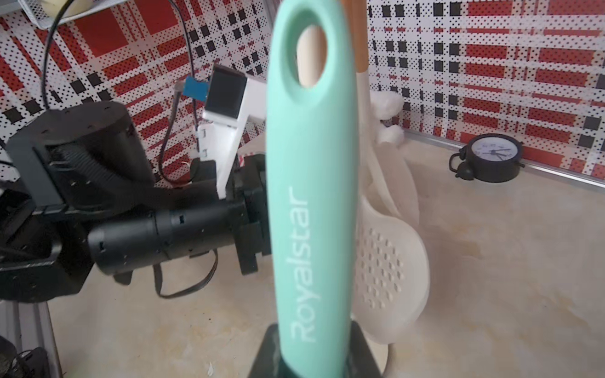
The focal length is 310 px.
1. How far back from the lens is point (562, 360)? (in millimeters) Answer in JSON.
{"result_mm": 334}
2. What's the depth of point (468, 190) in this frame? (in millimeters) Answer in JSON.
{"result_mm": 535}
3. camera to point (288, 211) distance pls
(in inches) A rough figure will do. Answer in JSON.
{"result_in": 3}
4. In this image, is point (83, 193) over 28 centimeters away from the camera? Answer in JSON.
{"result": false}
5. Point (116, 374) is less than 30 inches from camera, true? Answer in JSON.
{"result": true}
